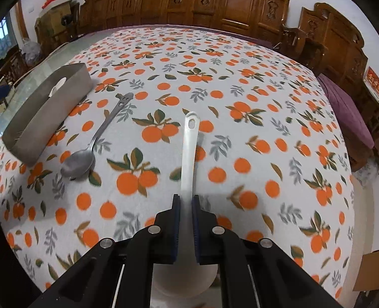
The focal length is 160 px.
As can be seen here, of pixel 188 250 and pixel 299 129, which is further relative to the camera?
pixel 299 129

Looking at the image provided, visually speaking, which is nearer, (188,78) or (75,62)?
(188,78)

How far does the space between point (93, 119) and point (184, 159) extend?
160 millimetres

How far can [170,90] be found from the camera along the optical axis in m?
0.233

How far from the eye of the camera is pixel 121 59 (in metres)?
0.305

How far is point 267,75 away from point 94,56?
1.595 feet

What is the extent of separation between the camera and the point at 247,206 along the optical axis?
0.146m

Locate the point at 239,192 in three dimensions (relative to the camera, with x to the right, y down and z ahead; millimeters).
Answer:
(53, 40, 153)

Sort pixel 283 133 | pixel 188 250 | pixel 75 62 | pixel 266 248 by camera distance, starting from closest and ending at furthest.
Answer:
pixel 266 248
pixel 188 250
pixel 283 133
pixel 75 62

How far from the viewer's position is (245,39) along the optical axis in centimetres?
76.0

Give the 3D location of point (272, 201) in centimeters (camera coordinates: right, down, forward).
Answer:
(9.3, 5.1, 14.9)

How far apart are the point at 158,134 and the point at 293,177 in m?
0.181

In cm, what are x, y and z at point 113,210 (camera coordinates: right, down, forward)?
(-7.7, 5.7, 13.6)

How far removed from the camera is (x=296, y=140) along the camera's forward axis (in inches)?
7.74

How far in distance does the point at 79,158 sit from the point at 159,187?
0.112m

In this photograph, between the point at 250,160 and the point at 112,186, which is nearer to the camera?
the point at 112,186

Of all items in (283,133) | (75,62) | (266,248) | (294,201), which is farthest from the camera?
(75,62)

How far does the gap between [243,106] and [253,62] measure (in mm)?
207

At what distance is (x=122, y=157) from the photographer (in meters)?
0.168

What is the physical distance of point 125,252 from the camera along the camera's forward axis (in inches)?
2.45

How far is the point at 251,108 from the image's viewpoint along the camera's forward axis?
0.728ft

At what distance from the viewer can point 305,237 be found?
0.125 m

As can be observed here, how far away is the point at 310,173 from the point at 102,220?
0.266 meters
